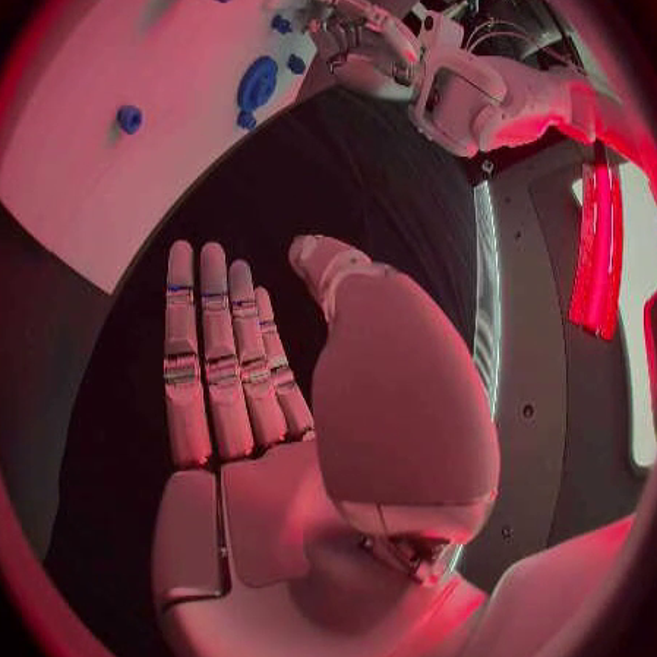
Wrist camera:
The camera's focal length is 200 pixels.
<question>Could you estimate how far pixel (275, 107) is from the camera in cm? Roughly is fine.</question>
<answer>The camera is 24 cm from pixel (275, 107).</answer>
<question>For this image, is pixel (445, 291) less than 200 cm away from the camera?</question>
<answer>Yes</answer>
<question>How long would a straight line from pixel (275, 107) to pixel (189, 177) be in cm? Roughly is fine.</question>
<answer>About 18 cm apart.</answer>
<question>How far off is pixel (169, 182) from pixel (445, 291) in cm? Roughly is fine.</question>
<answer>Somewhere around 130 cm.</answer>
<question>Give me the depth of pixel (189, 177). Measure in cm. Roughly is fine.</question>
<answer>Looks like 17 cm.</answer>
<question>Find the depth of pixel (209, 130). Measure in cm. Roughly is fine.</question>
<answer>Roughly 15 cm from the viewpoint.</answer>
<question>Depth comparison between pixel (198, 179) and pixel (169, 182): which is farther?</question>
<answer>Pixel (198, 179) is further.</answer>
